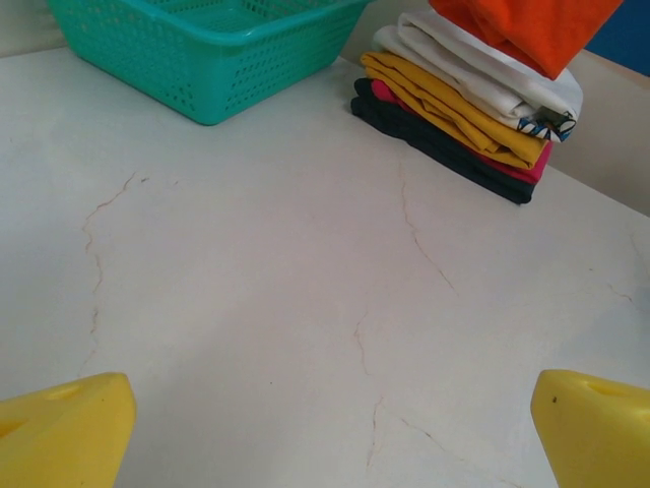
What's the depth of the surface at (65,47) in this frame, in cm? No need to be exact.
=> Roughly 43 centimeters
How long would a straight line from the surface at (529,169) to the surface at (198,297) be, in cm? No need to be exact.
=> Roughly 36 centimeters
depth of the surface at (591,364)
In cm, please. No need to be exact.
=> Roughly 31 centimeters
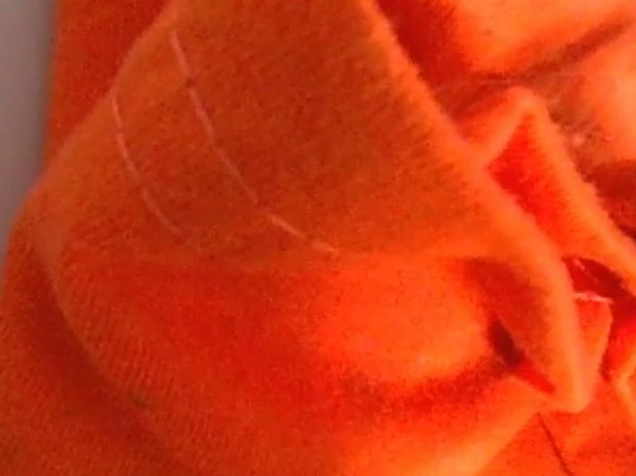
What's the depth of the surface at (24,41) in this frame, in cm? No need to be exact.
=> Roughly 7 centimeters
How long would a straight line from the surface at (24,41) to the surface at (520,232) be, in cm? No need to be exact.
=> Roughly 5 centimeters
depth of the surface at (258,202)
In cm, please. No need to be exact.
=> Roughly 7 centimeters
